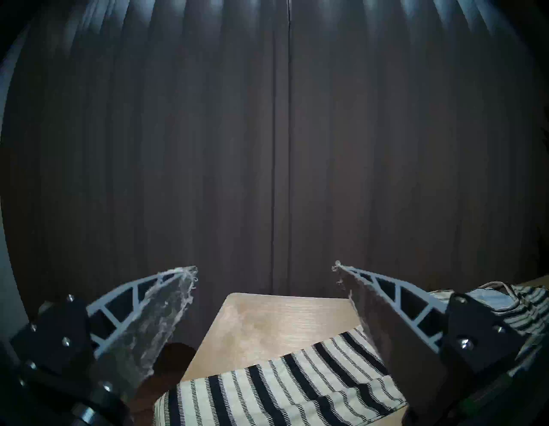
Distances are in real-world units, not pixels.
Operator: how far is it the spot at (95,110) to the spot at (249,207)
A rough figure will do.
Robot: 1082 millimeters
Operator: how far is it the spot at (201,168) to the spot at (109,36)
A rough figure will do.
Robot: 1086 millimeters
Operator: how far is it the spot at (140,124) to the spot at (130,147)
A rough figure will do.
Robot: 135 millimeters
Operator: What's the depth to the spot at (95,110)? A rough figure will do.
Robot: 1020 millimeters
Operator: What's the z-distance of the spot at (249,207) from the camera? A rough figure will do.
Robot: 1019 millimeters
Operator: Check whether the distance from the camera to the spot at (201,168) is below 2000 millimeters.
Robot: Yep
